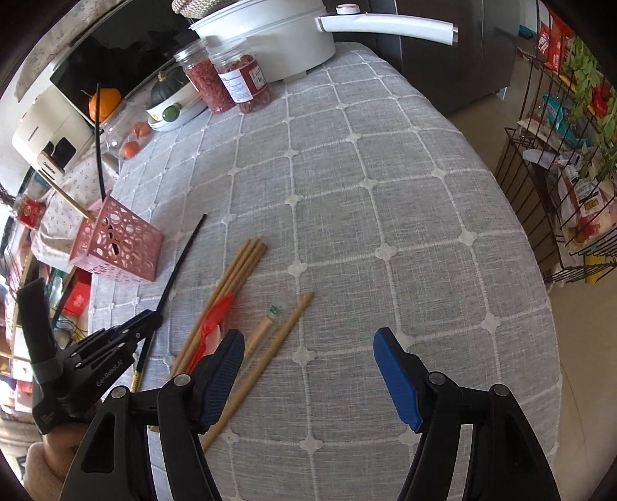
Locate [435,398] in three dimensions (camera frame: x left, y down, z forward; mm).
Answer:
(-42, 43, 63)

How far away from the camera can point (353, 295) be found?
17.4 cm

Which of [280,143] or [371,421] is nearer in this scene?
[371,421]

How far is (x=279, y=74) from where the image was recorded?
28.4 cm

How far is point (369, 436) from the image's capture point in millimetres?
132

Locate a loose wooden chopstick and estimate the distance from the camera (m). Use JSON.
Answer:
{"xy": [275, 345], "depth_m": 0.173}

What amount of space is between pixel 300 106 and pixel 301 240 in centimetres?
21.2

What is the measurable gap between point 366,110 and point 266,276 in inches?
9.06

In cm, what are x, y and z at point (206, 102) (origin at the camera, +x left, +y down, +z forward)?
(17.7, -28.8, 30.1)

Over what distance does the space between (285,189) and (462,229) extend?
168mm

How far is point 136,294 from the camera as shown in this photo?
9.47 inches

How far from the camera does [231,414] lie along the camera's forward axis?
163 mm

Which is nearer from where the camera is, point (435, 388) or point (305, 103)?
point (435, 388)

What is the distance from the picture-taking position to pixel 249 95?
0.265m

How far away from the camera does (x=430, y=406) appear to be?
2.44 inches

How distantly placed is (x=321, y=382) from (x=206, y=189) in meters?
0.249

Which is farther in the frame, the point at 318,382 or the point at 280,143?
the point at 280,143

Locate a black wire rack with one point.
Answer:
(559, 174)

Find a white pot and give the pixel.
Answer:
(278, 42)

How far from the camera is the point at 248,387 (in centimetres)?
16.7
